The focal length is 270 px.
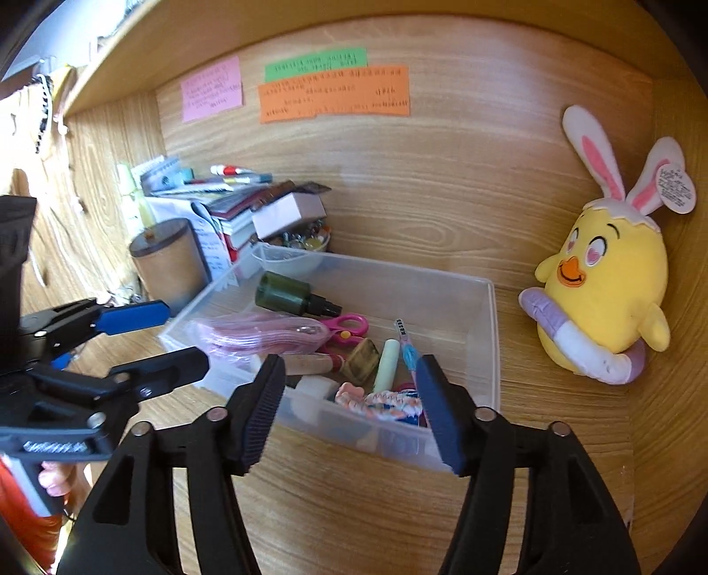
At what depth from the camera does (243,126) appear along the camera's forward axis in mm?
334

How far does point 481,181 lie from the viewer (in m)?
0.27

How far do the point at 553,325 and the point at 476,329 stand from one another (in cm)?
8.1

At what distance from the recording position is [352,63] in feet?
0.77

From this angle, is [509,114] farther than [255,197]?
No

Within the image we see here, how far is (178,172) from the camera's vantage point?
39.7 cm

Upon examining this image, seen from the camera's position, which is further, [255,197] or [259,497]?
[255,197]

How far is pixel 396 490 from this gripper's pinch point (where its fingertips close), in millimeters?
118

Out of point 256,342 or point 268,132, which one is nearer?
point 256,342

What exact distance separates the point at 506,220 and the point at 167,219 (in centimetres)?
45.1

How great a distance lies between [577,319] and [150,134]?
687mm

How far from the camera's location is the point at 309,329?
9.13 inches

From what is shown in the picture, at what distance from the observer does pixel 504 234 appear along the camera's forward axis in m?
0.30

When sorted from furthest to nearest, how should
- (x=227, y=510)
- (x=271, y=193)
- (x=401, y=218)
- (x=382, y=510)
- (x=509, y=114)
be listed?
(x=401, y=218) → (x=271, y=193) → (x=509, y=114) → (x=382, y=510) → (x=227, y=510)

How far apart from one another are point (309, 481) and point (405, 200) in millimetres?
319

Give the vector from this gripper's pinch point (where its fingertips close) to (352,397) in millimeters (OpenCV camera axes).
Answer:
(1, 28, 30)

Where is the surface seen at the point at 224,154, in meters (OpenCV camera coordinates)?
(-0.204, -0.229, 0.373)

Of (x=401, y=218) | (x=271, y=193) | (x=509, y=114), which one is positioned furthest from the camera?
(x=401, y=218)

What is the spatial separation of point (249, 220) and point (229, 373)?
0.772ft

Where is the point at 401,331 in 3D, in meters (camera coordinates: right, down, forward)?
(0.053, 0.039, 0.275)

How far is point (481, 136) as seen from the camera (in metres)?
0.24

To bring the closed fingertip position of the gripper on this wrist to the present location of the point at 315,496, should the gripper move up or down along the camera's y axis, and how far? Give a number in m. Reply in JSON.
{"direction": "down", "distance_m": 0.113}

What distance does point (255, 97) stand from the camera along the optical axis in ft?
0.98

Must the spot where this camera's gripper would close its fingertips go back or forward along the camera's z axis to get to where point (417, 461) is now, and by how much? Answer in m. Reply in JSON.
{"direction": "forward", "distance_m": 0.038}

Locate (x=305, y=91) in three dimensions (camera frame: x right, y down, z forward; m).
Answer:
(-0.056, -0.258, 0.276)

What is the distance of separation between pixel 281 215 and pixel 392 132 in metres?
0.17

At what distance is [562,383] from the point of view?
0.21m
